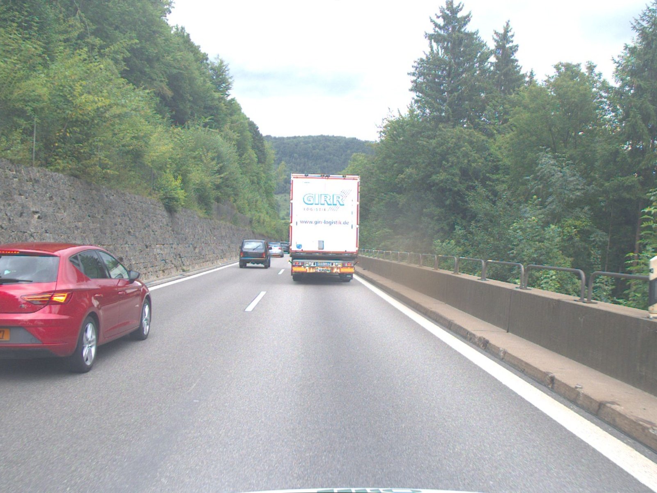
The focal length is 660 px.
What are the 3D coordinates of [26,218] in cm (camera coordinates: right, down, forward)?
(-678, -59, 1497)

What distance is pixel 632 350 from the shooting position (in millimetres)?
6989

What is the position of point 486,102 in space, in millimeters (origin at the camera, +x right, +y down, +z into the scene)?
(12438, -10815, 51893)

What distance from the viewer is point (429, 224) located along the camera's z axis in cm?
4712

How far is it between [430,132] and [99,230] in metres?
35.9

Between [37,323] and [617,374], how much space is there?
19.8 feet

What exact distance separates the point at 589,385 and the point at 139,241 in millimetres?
20275

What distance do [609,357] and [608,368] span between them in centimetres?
14

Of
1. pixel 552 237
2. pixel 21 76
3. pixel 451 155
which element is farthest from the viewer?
pixel 451 155

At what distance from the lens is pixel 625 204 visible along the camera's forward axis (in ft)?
87.9

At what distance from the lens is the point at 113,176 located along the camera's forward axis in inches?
915

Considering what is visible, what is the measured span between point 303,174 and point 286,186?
0.79 m

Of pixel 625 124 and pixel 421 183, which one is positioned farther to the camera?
pixel 421 183

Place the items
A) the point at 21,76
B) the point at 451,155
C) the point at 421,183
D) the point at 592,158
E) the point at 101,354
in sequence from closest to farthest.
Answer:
1. the point at 101,354
2. the point at 21,76
3. the point at 592,158
4. the point at 451,155
5. the point at 421,183

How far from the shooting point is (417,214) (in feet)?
175

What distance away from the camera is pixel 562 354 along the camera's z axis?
8555 mm

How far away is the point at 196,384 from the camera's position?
23.7ft

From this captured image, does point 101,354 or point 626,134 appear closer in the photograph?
point 101,354

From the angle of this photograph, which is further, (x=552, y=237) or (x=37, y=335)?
(x=552, y=237)

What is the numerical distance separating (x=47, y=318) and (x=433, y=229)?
41646mm

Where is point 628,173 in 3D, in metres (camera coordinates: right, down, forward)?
(13.02, -3.02, 28.63)

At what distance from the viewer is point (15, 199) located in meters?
14.6

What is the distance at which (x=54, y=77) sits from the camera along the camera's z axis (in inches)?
717
